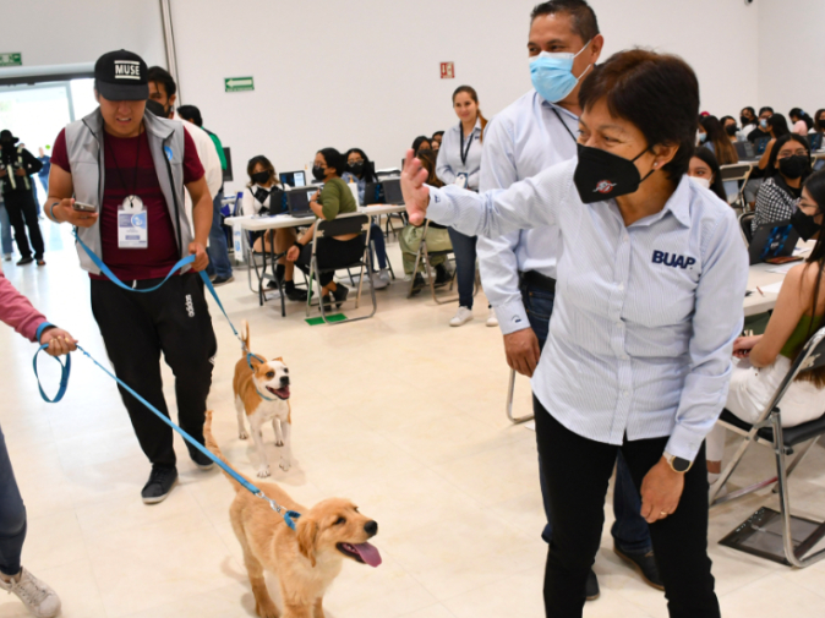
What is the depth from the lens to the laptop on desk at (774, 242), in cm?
334.8
